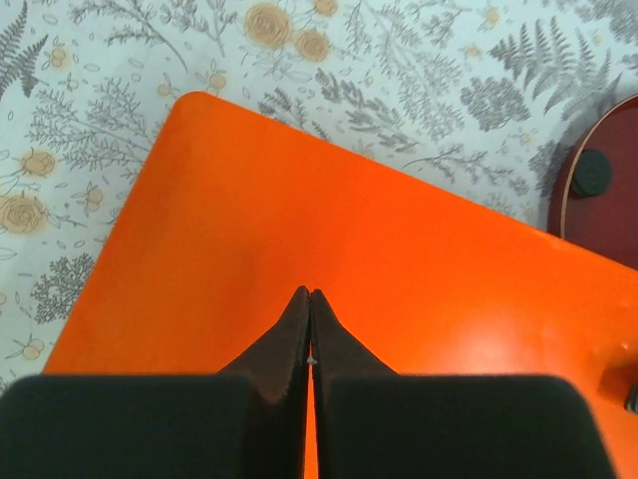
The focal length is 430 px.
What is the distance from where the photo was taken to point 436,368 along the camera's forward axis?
8.47 inches

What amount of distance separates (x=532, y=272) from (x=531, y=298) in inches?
0.54

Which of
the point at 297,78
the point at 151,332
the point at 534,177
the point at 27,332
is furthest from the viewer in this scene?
the point at 534,177

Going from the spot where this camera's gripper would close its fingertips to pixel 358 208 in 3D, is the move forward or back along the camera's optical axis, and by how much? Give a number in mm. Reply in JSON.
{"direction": "forward", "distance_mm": 74}

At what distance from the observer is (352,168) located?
22.6cm

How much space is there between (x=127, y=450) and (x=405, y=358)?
19.8 cm

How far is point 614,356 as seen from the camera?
0.22 meters

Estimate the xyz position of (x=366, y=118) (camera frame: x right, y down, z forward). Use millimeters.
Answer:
(41, -106, 376)

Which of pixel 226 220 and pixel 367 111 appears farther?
pixel 367 111

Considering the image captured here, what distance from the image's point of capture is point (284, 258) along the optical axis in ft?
0.71

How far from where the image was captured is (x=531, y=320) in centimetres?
22.1

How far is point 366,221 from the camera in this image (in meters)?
0.22

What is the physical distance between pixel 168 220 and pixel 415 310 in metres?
0.13

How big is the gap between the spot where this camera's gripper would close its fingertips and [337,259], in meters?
0.07

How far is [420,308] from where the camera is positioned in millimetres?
218

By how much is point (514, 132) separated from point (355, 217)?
10.66 inches

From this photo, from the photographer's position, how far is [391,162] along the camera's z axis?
378 millimetres

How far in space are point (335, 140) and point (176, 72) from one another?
0.453ft

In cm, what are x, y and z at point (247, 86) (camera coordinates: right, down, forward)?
(-5.8, -12.5, 35.2)

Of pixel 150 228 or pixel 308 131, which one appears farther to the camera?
pixel 308 131

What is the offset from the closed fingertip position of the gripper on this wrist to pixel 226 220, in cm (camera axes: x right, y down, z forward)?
(-4.4, -3.0, 6.7)

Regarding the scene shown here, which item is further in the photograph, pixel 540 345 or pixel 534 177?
pixel 534 177

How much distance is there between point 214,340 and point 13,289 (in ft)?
0.63

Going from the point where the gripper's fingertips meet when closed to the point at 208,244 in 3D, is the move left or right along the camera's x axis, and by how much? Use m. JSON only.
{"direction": "left", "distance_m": 0.052}

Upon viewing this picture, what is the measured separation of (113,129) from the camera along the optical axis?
1.067ft

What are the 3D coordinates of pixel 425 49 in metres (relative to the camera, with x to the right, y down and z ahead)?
(0.097, -0.174, 0.394)

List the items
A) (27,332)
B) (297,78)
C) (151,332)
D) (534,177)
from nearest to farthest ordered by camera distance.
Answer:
(151,332)
(27,332)
(297,78)
(534,177)
